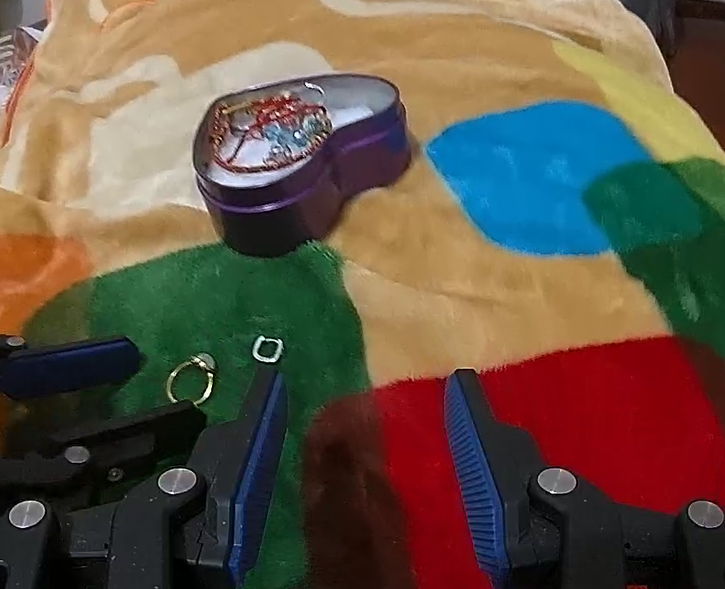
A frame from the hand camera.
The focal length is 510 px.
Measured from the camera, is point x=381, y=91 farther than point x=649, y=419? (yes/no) yes
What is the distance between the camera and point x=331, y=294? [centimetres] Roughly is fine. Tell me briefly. Approximately 18 cm.
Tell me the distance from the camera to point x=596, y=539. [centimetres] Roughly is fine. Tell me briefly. Depth: 6 cm.
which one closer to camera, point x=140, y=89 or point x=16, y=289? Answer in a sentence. Point x=16, y=289 is nearer.
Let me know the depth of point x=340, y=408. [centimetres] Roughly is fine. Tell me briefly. 16 cm, roughly.
